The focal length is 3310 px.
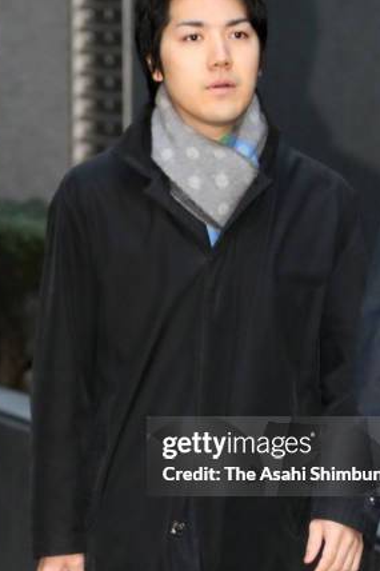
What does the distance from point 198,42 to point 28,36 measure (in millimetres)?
11785

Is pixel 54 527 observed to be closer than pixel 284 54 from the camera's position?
Yes

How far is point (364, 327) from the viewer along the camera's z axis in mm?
5466

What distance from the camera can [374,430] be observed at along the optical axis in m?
5.42

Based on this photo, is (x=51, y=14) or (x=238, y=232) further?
(x=51, y=14)

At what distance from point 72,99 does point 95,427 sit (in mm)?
11530

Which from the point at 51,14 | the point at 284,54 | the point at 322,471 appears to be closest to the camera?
the point at 322,471

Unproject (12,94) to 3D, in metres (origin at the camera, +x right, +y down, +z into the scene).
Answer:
(-1.01, -1.08, 18.76)

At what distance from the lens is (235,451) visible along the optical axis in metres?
6.98

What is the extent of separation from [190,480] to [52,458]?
0.30 metres

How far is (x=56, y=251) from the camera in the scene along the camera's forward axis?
22.9 ft

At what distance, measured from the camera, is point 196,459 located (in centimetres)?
701

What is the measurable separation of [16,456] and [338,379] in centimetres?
390

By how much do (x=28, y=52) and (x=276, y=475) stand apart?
11772 millimetres

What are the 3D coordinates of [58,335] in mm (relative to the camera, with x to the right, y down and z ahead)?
(-276, 105, 6919)

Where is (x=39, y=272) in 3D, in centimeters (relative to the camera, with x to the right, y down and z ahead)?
(-68, -6, 1494)

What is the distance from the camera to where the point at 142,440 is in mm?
6893

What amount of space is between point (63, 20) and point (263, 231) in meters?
11.7

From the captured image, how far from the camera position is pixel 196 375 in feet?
22.5

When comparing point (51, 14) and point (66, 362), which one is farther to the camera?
point (51, 14)

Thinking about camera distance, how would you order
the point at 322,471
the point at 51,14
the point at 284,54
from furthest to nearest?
the point at 51,14 > the point at 284,54 > the point at 322,471

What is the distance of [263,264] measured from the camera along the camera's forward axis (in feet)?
22.6

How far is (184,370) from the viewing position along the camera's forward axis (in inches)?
270
